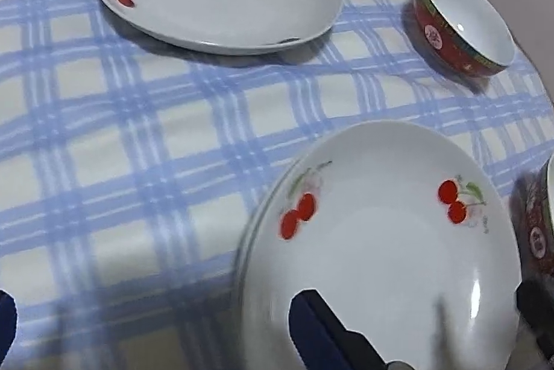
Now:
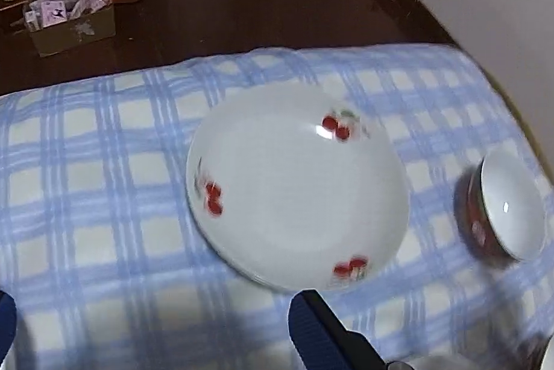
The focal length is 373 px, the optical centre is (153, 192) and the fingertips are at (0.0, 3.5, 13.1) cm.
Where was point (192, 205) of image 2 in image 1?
out of view
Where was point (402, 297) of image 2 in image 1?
[351, 79]
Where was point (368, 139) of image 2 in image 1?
out of view
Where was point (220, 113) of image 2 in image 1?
out of view
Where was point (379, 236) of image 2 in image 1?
[310, 22]
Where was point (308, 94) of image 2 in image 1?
out of view
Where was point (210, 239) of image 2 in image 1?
[122, 16]
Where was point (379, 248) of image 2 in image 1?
[310, 28]
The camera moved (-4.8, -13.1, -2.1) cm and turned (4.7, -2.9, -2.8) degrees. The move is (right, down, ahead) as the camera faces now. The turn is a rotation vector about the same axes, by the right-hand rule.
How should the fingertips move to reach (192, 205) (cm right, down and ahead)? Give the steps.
Match in image 1: out of view, so can't triangulate
Depth by eye ≈ 26.2 cm
Right of the camera = (x - centre x) · depth / focal length = (192 - 153) · 26.2 / 373 = 2.7 cm
Down from the camera = (y - centre y) · depth / focal length = (205 - 192) · 26.2 / 373 = 0.9 cm
From the fingertips = (right, down, depth) - fingertips = (2.7, 0.9, 26.2) - (0.0, 3.5, 13.1) = (2.7, -2.6, 13.1) cm
Between the fingers? no
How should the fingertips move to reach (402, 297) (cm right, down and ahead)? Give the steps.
Match in image 1: (351, 79)
Lens distortion: too large to triangulate
Depth by eye ≈ 22.6 cm
Right of the camera ≈ 18.7 cm
Down from the camera ≈ 7.9 cm
From the fingertips = (right, down, depth) - fingertips = (18.7, 7.9, 22.6) - (0.0, 3.5, 13.1) = (18.7, 4.4, 9.5) cm
Between the fingers? no
